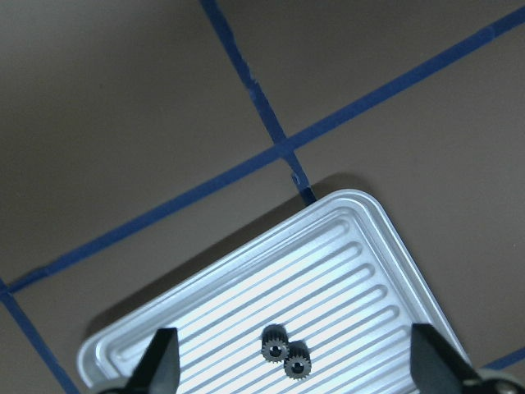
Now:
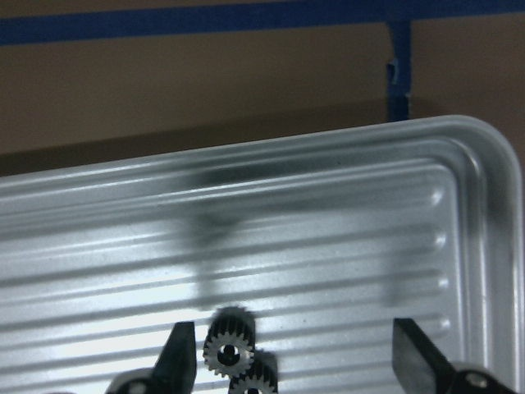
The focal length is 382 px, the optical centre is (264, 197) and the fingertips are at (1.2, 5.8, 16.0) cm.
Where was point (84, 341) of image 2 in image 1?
[201, 373]
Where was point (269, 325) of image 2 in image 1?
[292, 327]
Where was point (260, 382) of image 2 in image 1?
[297, 358]
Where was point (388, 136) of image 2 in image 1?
[308, 211]
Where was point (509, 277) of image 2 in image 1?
[401, 252]
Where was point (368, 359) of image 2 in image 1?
[353, 322]
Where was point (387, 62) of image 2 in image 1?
[291, 176]
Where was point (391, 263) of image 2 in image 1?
[340, 270]
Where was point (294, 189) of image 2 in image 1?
[272, 255]
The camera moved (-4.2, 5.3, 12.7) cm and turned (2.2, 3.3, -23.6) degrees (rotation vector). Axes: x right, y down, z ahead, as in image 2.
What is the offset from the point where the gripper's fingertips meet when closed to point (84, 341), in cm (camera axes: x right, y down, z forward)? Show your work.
Match in image 1: (201, 373)
Lens distortion: small
Without the rotation = (201, 373) rotated by (-2.2, -3.3, 23.6) degrees = (107, 348)
Parallax in x = 107 - 84 = 23 px
Pixels from centre = 107 - 264 = -157 px
Depth = (focal length * move right - pixels from centre * move ahead) / parallax = (382 * (-4.2) - (-157) * 12.7) / 23 = (-1604.4 - (-1993.9)) / 23 = 389.5 / 23 = 16.9 cm
Right of the camera = (x - centre x) * depth / focal length = (84 - 264) * 16.9 / 382 = -8.0 cm
Down from the camera = (y - centre y) * depth / focal length = (341 - 197) * 16.9 / 382 = 6.4 cm
Offset = (right, down, depth) - fingertips = (-8.0, 6.4, 16.9) - (1.2, 5.8, 16.0) = (-9.2, 0.6, 0.9) cm
Between the fingers? no
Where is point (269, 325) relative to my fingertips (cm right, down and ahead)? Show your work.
Match in image 1: (292, 327)
Lens distortion: small
Without the rotation = (292, 327) rotated by (-2.2, -3.3, 23.6) degrees = (213, 339)
Parallax in x = 213 - 269 = -56 px
Pixels from centre = 213 - 264 = -51 px
Depth = (focal length * move right - pixels from centre * move ahead) / parallax = (382 * (-4.2) - (-51) * 12.7) / (-56) = (-1604.4 - (-647.7)) / (-56) = -956.7 / (-56) = 17.1 cm
Right of the camera = (x - centre x) * depth / focal length = (269 - 264) * 17.1 / 382 = 0.2 cm
Down from the camera = (y - centre y) * depth / focal length = (325 - 197) * 17.1 / 382 = 5.7 cm
Offset = (right, down, depth) - fingertips = (0.2, 5.7, 17.1) - (1.2, 5.8, 16.0) = (-1.0, -0.1, 1.1) cm
Between the fingers? maybe
